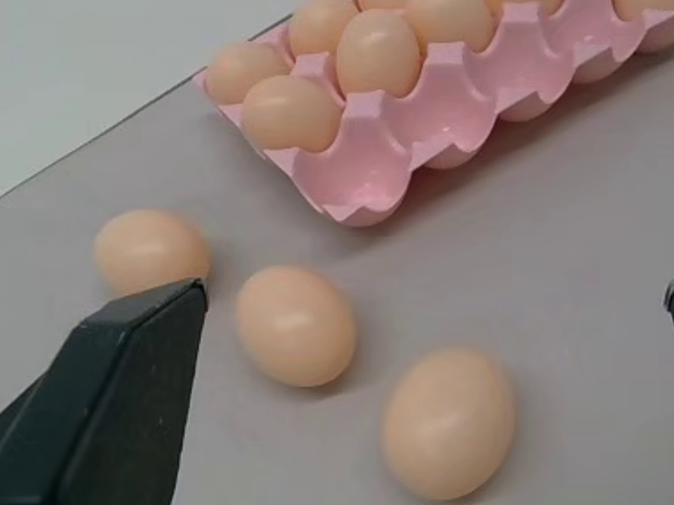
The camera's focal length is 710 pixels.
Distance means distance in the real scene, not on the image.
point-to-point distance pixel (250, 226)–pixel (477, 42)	13.4 cm.
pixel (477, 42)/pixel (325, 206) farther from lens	Pixel (477, 42).
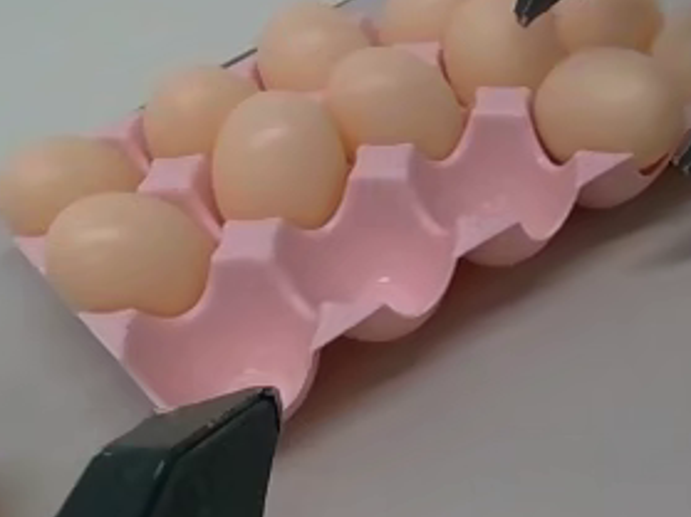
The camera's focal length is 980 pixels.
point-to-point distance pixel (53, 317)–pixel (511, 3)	17.5 cm.
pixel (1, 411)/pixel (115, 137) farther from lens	Pixel (115, 137).
